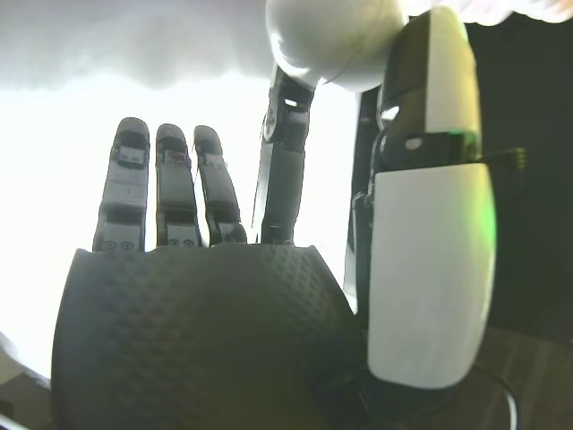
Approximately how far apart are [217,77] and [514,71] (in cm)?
61.4

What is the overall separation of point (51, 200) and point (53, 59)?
0.459ft

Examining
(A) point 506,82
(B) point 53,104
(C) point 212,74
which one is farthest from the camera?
(A) point 506,82

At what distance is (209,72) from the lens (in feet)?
1.219

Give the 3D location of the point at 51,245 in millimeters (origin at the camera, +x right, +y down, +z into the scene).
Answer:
(-262, 16, 303)

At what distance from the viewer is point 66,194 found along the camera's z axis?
0.983ft

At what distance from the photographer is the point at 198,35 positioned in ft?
1.141

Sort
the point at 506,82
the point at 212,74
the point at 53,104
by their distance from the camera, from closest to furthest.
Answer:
the point at 53,104 → the point at 212,74 → the point at 506,82

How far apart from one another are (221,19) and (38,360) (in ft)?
1.602

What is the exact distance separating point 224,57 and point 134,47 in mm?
118

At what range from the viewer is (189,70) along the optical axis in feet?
1.160

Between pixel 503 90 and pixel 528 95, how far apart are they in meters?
0.053

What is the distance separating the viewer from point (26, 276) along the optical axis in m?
0.296

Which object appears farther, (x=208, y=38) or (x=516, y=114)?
(x=516, y=114)

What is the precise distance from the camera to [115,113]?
1.019ft

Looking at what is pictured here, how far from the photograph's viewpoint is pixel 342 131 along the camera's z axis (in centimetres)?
65.6

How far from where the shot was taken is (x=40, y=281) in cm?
30.6

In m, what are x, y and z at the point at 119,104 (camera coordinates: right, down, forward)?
(-0.189, -0.142, 0.310)

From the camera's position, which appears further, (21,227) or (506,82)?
(506,82)

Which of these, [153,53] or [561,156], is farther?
[561,156]

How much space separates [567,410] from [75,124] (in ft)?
8.729

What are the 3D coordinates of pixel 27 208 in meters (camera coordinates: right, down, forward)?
(-0.270, -0.023, 0.281)

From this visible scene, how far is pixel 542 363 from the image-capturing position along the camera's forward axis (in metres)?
1.746
